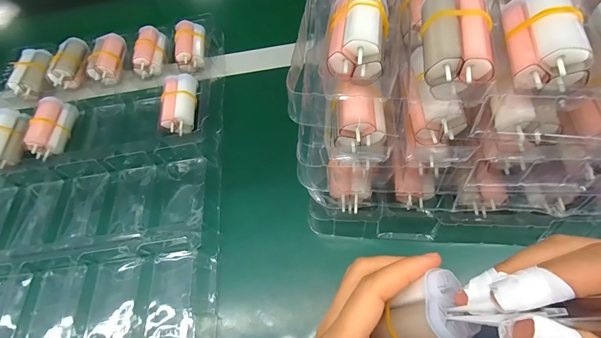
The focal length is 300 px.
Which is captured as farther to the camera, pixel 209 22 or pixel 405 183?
pixel 209 22

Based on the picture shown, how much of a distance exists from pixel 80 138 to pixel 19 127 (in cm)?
6.4

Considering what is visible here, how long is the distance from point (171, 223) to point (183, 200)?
2.5 cm

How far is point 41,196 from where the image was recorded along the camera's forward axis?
1.042 ft

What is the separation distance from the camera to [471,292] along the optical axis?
14.5 centimetres

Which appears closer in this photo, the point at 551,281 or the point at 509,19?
the point at 551,281

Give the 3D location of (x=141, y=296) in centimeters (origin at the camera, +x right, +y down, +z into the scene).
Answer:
(-13.4, 10.7, 25.7)

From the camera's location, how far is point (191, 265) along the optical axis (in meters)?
0.26

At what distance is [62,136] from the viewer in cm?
33.8

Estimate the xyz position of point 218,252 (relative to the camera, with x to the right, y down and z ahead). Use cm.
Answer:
(-7.2, 7.4, 26.8)

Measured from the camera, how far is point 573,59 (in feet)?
0.51

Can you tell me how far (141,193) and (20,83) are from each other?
223 millimetres

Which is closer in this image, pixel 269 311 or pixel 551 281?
pixel 551 281

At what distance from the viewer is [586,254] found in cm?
12.0

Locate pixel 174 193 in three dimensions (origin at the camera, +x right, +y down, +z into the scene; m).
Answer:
(-0.125, 0.024, 0.304)

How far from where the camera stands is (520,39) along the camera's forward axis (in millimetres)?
175

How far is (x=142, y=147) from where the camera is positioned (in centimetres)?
33.4

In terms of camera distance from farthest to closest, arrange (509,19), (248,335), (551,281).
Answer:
(248,335) > (509,19) > (551,281)

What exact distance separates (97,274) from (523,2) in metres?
0.38

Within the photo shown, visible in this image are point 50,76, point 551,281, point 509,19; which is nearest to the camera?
point 551,281

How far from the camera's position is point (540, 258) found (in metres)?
0.14

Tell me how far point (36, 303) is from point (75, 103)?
22.0 centimetres

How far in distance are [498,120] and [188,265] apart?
0.26 meters
